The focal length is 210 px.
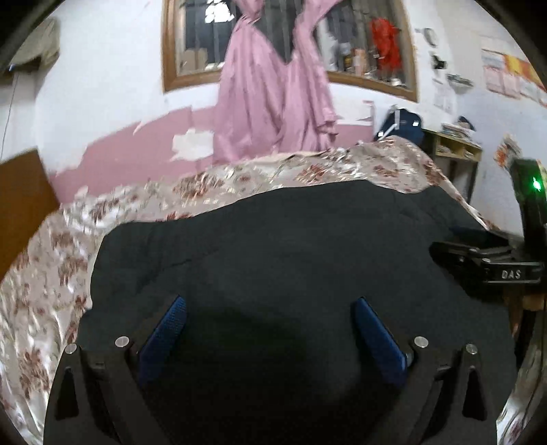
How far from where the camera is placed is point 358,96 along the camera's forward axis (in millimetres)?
1033

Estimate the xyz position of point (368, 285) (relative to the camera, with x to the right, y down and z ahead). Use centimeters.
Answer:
(6.5, 3.1, 12.7)

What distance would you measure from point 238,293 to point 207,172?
764 mm

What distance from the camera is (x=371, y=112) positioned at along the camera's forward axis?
110.8 centimetres

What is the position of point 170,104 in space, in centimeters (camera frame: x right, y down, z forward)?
(-50.8, -67.7, 82.3)

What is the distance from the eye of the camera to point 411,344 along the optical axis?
63mm

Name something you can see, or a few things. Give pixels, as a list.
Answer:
- dark garment (273, 246)
- wood-framed window sill (362, 73)
- floral satin bedspread (51, 274)

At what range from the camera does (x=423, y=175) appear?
2.650 ft

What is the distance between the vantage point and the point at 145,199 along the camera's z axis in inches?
27.32

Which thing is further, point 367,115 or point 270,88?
point 367,115

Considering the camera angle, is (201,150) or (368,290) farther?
(201,150)

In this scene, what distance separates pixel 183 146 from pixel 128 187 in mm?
370

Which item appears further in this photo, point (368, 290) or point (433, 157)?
point (433, 157)

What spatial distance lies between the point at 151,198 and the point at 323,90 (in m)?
1.015

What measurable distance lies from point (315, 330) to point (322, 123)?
113.8 centimetres

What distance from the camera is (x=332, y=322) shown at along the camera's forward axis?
0.109 m

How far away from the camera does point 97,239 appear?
1.827ft

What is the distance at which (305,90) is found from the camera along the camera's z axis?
35.82 inches
